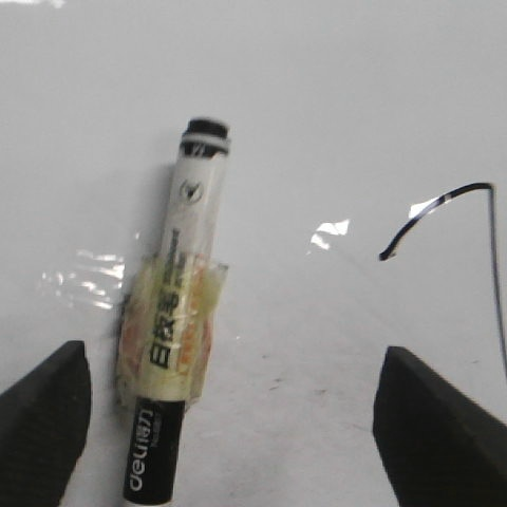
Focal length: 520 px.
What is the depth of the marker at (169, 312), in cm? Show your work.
Physical span ≈ 1.6 cm
Edges: (150, 310), (203, 317)
Apparent span = √((203 − 150)² + (317 − 310)²) = 53 px
Depth = focal length × physical span / apparent span = 520 × 1.6 / 53 = 15.7 cm
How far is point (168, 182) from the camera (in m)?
0.183
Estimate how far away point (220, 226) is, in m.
0.190
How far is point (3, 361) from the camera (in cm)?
16.2
